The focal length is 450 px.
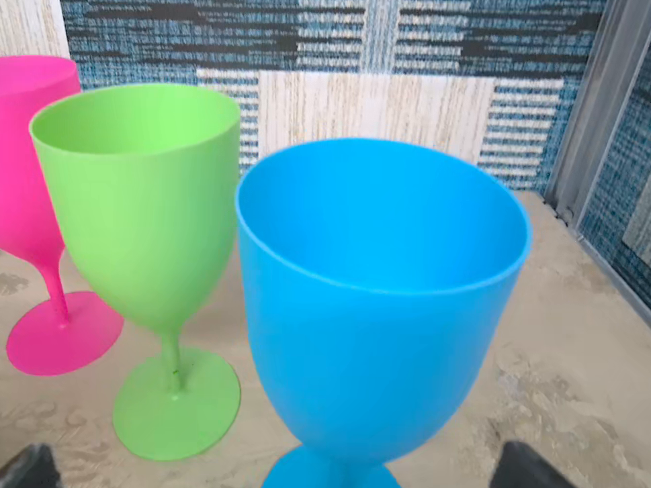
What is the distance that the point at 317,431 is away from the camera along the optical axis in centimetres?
13.8

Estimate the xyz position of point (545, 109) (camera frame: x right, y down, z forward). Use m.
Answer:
(0.237, -0.140, 0.519)

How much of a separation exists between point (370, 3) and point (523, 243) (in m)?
0.404

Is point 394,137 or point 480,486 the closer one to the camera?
point 480,486

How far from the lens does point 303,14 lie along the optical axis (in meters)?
0.459

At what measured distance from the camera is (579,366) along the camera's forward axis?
1.060 feet

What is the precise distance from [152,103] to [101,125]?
0.027 meters

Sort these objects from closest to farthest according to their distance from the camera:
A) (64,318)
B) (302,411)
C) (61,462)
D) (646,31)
1. (302,411)
2. (61,462)
3. (64,318)
4. (646,31)

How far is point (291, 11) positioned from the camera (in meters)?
0.457

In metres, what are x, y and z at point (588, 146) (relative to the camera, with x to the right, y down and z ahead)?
(0.274, -0.099, 0.510)

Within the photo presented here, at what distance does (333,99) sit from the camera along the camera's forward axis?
50.5cm

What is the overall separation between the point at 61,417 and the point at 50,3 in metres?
0.405

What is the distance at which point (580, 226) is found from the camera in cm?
55.1

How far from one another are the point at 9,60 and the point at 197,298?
0.184m

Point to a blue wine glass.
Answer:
(377, 293)

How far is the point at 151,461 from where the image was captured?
9.39 inches

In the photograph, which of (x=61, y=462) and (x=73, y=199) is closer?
(x=73, y=199)

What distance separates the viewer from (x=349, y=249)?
18.6cm
